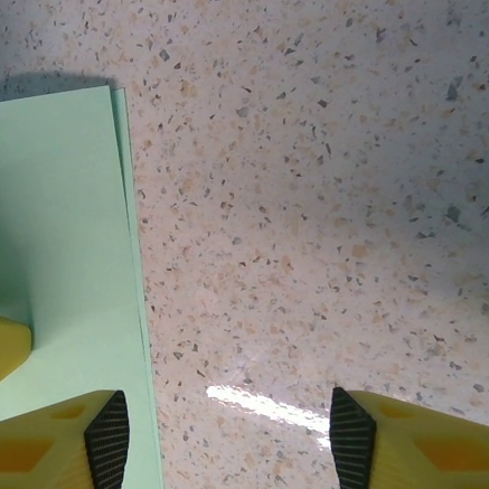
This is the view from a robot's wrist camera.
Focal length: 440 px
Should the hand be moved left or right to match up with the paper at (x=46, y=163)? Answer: For the paper at (x=46, y=163), it's left.
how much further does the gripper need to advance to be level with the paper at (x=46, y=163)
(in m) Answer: 0.121 m ahead.
